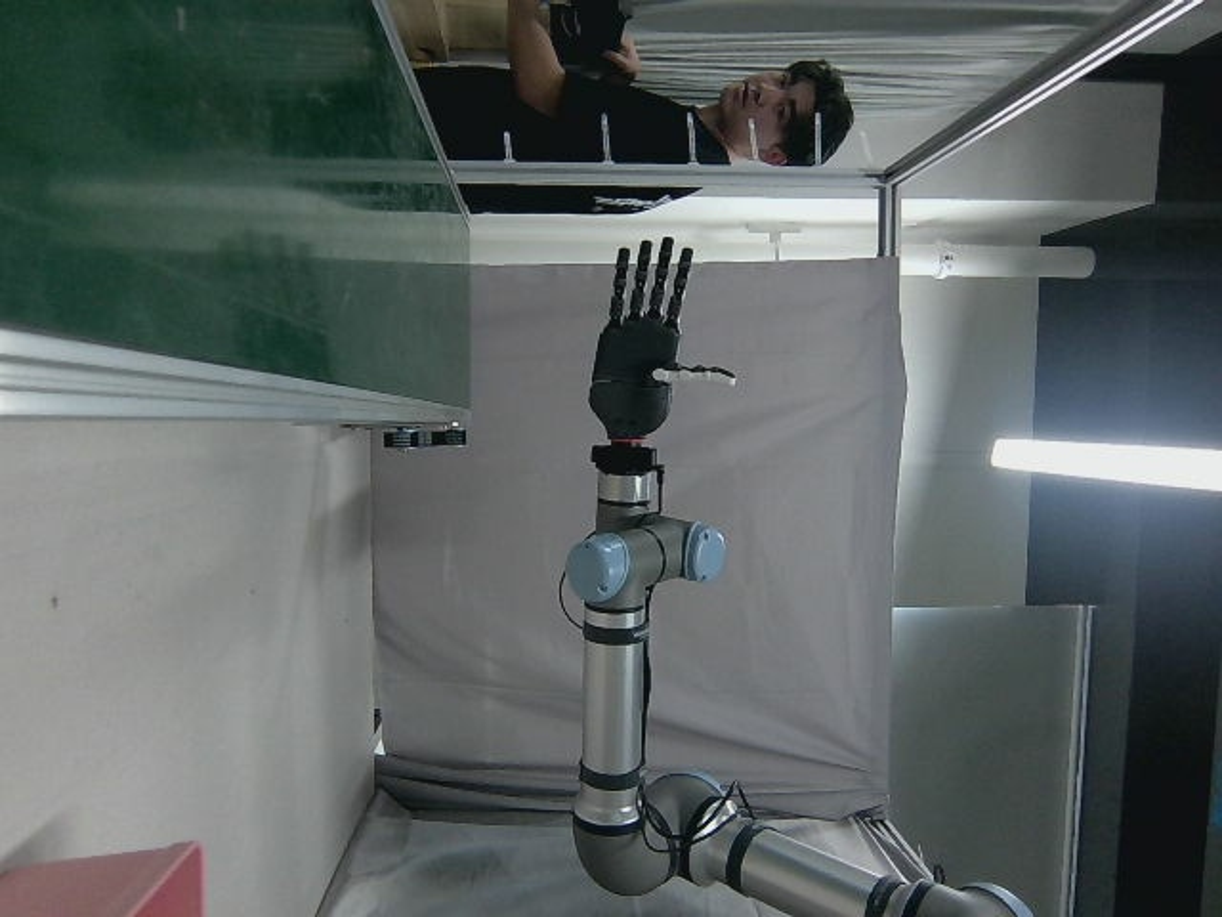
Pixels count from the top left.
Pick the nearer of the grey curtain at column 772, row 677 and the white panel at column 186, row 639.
the white panel
